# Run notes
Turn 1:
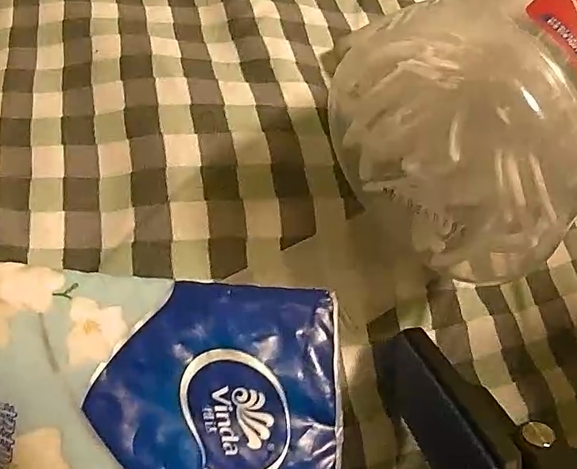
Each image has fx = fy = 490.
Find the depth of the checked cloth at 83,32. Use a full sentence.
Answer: The camera sees the checked cloth at 83,32 at a depth of 138 millimetres.
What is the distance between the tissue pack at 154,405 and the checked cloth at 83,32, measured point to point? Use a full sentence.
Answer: The tissue pack at 154,405 and the checked cloth at 83,32 are 119 millimetres apart.
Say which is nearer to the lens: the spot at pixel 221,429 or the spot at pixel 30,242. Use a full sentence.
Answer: Of the spot at pixel 221,429 and the spot at pixel 30,242, the shallower in depth is the spot at pixel 221,429.
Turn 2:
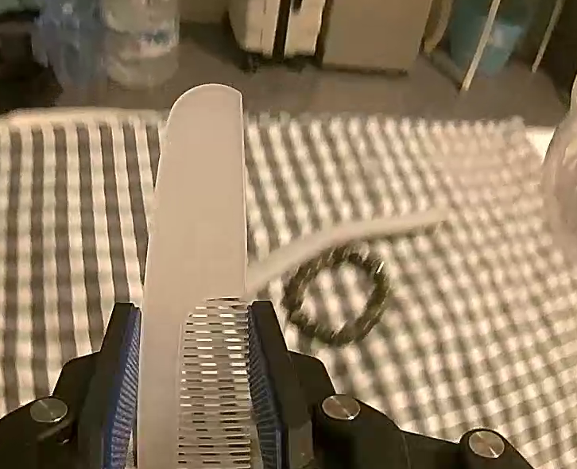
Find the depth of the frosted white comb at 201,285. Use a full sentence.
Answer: In this image, the depth of the frosted white comb at 201,285 is roughly 118 millimetres.
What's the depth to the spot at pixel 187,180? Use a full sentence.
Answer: The estimated depth of the spot at pixel 187,180 from the camera is 127 millimetres.
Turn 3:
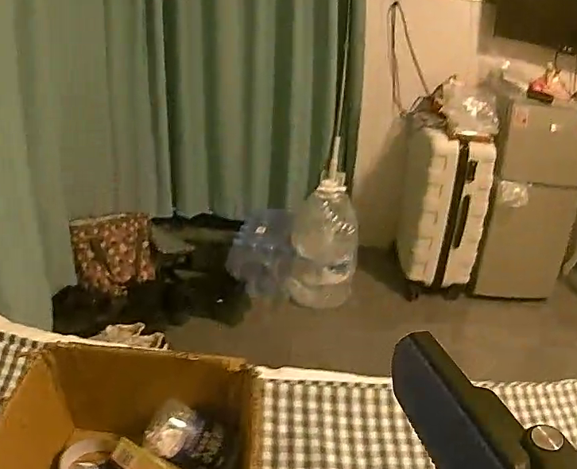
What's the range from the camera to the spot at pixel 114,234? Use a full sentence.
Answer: Looking through the camera, the spot at pixel 114,234 is about 1761 millimetres away.
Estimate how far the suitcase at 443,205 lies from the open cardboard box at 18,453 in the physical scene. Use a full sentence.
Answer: The actual distance between the open cardboard box at 18,453 and the suitcase at 443,205 is close to 1606 millimetres.
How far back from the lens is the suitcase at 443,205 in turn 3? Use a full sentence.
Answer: The photo places the suitcase at 443,205 in turn 3 at a depth of 1732 millimetres.
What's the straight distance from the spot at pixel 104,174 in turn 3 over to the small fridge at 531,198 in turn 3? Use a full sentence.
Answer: The spot at pixel 104,174 in turn 3 and the small fridge at 531,198 in turn 3 are 1629 millimetres apart.
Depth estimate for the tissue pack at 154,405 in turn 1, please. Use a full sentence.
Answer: The camera depth at the tissue pack at 154,405 in turn 1 is 81 millimetres.
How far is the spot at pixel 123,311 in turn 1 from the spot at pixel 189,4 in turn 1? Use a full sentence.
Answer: The estimated distance from the spot at pixel 189,4 in turn 1 to the spot at pixel 123,311 in turn 1 is 115 millimetres.
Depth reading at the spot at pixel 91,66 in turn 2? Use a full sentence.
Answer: The camera sees the spot at pixel 91,66 in turn 2 at a depth of 1374 millimetres.
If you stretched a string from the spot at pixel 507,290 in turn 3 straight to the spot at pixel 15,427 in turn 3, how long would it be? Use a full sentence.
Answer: The direct distance between the spot at pixel 507,290 in turn 3 and the spot at pixel 15,427 in turn 3 works out to 1901 millimetres.
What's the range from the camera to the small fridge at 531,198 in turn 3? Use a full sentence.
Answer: The distance between the lens and the small fridge at 531,198 in turn 3 is 1691 millimetres.
